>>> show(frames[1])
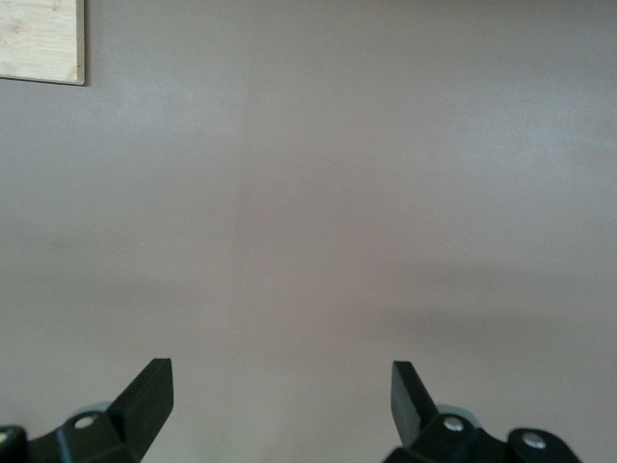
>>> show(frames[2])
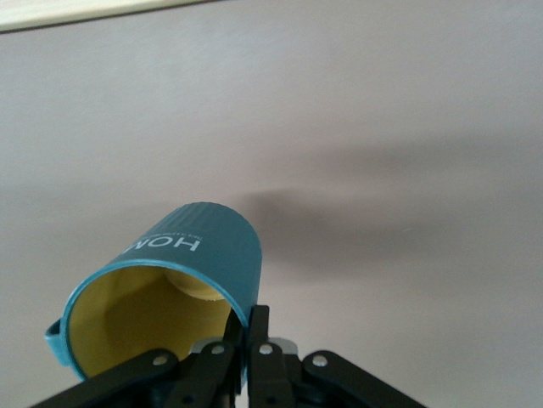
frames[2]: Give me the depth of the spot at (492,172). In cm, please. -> 29.9
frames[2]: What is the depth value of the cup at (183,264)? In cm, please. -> 13.0
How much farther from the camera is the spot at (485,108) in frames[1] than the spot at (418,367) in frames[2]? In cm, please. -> 15.0
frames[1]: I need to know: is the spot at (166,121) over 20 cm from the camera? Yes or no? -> Yes
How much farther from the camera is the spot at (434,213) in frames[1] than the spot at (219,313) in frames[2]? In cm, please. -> 32.4
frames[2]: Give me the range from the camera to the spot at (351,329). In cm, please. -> 35.9
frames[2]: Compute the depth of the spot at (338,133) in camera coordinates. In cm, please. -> 29.8
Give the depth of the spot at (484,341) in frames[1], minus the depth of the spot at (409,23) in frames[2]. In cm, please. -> 30.7
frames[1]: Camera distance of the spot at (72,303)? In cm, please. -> 58.0
